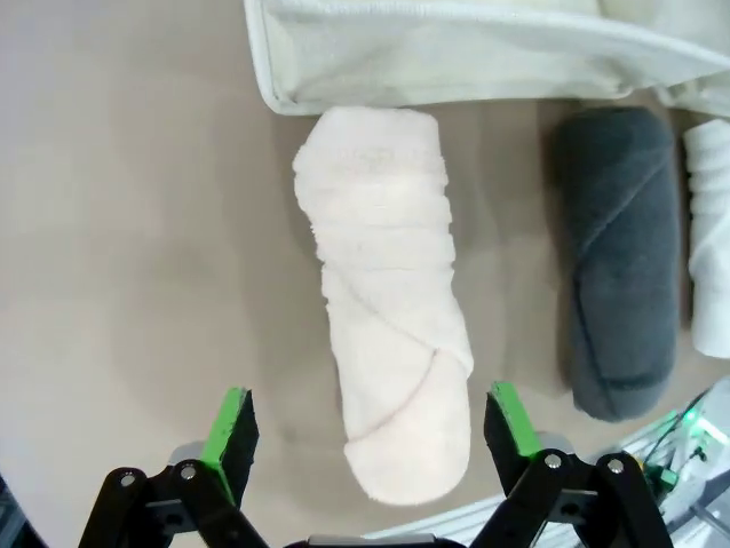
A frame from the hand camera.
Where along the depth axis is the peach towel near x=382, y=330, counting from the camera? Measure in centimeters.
approx. 19 cm

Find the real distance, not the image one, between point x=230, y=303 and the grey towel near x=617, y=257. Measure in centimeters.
approx. 24 cm

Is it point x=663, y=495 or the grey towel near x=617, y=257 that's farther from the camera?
point x=663, y=495

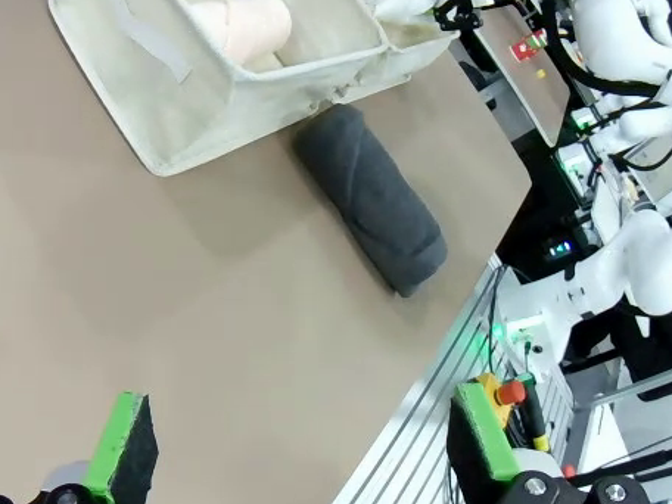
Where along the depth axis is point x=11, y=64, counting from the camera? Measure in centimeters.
approx. 37 cm

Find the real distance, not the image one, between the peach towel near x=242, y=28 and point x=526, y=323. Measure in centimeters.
approx. 81 cm

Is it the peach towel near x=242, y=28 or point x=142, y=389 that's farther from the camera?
the peach towel near x=242, y=28

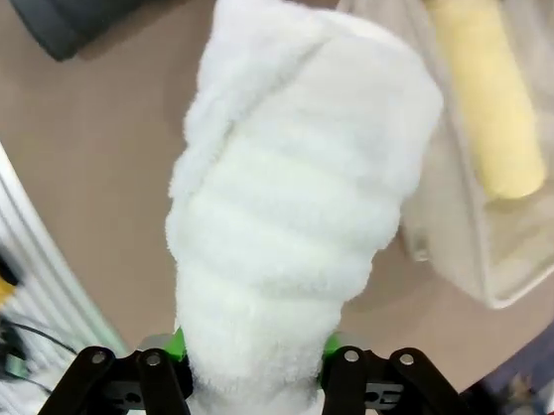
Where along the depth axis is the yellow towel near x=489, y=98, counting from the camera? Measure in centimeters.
approx. 28 cm

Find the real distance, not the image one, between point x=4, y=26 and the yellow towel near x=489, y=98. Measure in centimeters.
approx. 45 cm

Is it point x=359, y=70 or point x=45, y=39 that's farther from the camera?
point x=45, y=39

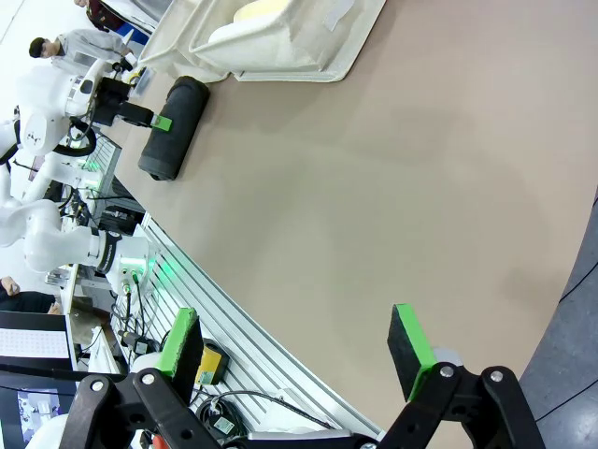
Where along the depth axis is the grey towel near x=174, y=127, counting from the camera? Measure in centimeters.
approx. 61 cm

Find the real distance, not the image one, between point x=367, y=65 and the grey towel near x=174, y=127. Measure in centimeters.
approx. 39 cm

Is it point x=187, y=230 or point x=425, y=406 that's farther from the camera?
point x=187, y=230

